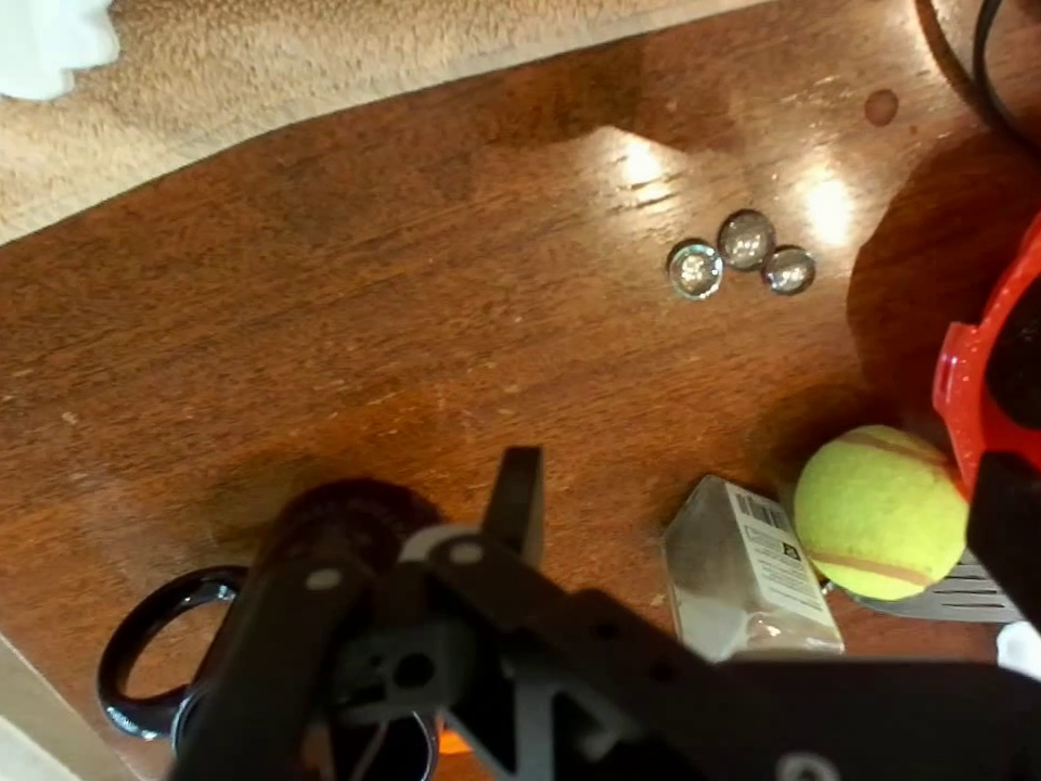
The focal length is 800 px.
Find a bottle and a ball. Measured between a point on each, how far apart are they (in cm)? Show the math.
Bottle: pixel (755, 579), depth ≈ 27.4 cm
Ball: pixel (878, 507), depth ≈ 27.4 cm
Gap in the image plane ≈ 5.0 cm
Depth gap = 27.4 - 27.4 = 0.0 cm
Distance = sqrt(gap in the image plane^2 + depth gap^2) = sqrt(5.0^2 + 0.0^2) = 5.0 cm
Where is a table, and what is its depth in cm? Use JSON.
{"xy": [500, 358], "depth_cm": 29.8}
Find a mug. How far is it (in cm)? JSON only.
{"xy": [352, 515], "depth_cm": 29.4}
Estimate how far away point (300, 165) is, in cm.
26.1
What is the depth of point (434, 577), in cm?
11.1
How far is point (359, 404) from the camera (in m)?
0.303
